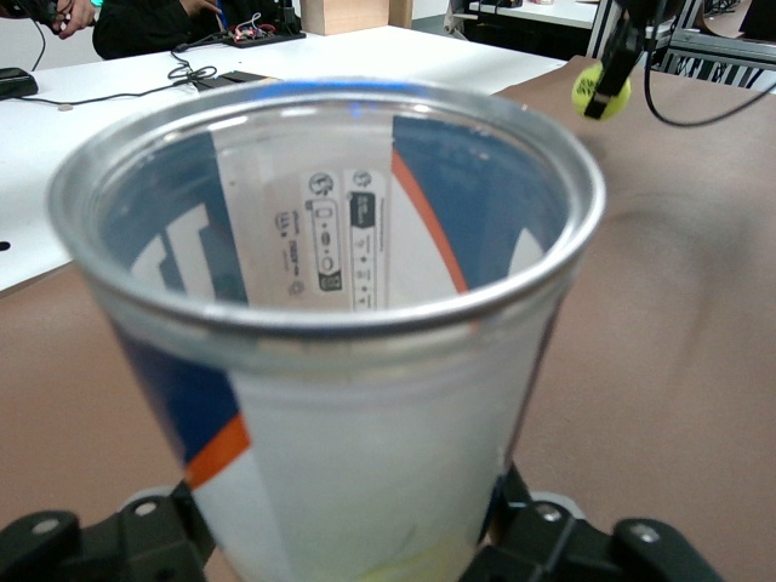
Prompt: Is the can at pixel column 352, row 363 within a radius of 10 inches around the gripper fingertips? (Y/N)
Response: Y.

